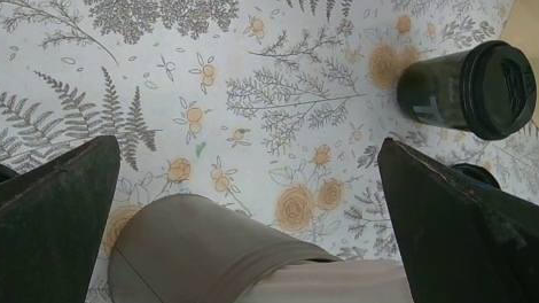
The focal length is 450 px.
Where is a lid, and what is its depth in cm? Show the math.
Pixel: (498, 79)
Edges: (498, 41), (498, 139)
Size in the image = 139 - 41 = 98 px
Real size ≈ 8.5 cm
Distance from the camera = focal length × real size / size in the image = 450 × 8.5 / 98 = 39.0 cm
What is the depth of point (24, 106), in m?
0.290
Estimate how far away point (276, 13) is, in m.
0.393
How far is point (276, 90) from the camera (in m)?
0.392
